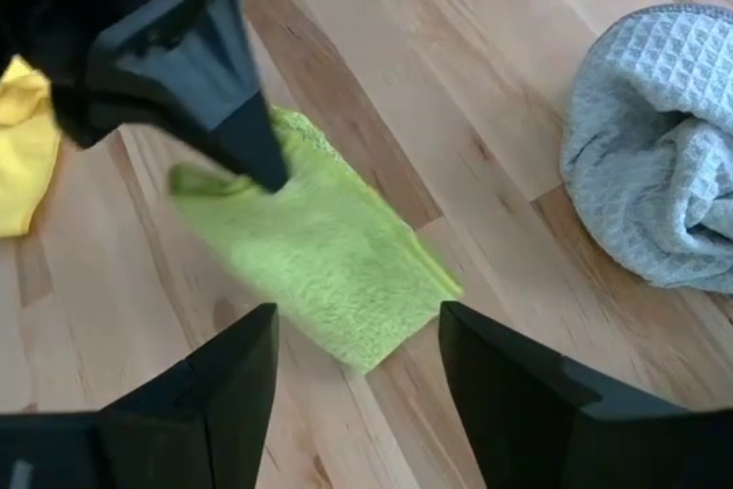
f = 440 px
Input: Which way is the grey-white towel at (665, 162) from the gripper, left or right? Tell me briefly.
Output: Should be right.
Input: Looking through the wrist camera, do I go up or down to face the grey-white towel at (665, 162) head-on? Tell me briefly.
Output: Move up in the image.
Input: I need the approach-axis distance from the fingertips to the grey-white towel at (665, 162). Tell me briefly.
Output: Estimated 0.104 m.
